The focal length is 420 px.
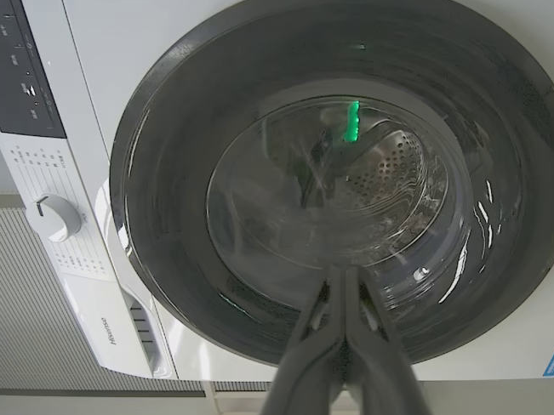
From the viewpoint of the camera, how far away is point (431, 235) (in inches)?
18.81

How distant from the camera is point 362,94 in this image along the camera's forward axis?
1.274ft

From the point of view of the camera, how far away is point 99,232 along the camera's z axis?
0.501 m

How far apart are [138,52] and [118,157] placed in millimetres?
95

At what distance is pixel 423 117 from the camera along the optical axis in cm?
39.3

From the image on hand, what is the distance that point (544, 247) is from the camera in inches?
16.61

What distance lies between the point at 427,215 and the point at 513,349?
0.280 metres

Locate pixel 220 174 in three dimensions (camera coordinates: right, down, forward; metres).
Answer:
(-0.059, -0.034, 0.458)

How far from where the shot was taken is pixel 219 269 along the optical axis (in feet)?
1.680

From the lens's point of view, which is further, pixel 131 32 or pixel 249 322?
pixel 249 322

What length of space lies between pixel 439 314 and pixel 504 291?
8.3cm

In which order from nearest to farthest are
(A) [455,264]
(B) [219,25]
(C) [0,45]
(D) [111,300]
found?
(B) [219,25], (C) [0,45], (A) [455,264], (D) [111,300]

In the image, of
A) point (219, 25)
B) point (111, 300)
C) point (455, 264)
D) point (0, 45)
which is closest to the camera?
point (219, 25)

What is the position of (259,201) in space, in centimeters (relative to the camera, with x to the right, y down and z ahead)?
(-2.0, -0.6, 48.7)

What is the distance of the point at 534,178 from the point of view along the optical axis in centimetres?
37.8

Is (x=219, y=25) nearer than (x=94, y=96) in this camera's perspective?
Yes

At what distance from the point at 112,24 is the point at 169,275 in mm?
264

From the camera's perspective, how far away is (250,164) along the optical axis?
1.494ft

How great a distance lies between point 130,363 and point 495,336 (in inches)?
20.71

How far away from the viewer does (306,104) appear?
402 millimetres

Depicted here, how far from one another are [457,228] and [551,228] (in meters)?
0.096

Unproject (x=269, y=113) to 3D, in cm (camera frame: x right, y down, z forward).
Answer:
(-0.7, -9.0, 41.1)

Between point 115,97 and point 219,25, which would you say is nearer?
point 219,25
